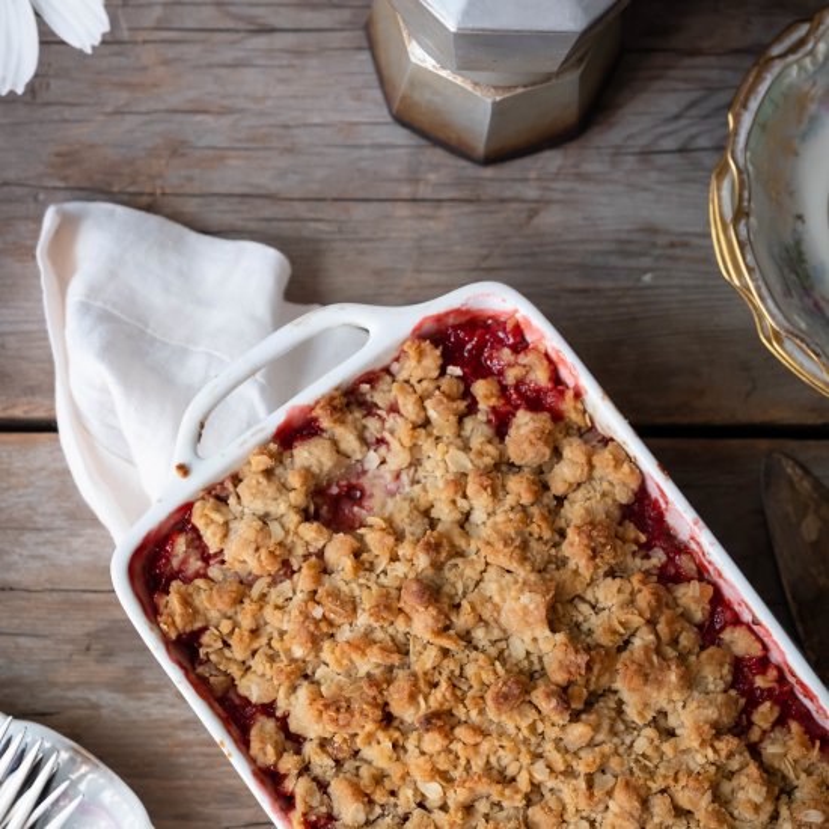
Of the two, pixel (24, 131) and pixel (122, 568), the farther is pixel (24, 131).
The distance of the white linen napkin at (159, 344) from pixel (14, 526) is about 11.0 cm.
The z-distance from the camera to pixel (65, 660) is 88.5 cm.
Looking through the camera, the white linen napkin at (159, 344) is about 87.0 cm away.
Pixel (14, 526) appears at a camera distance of 88.9 cm.
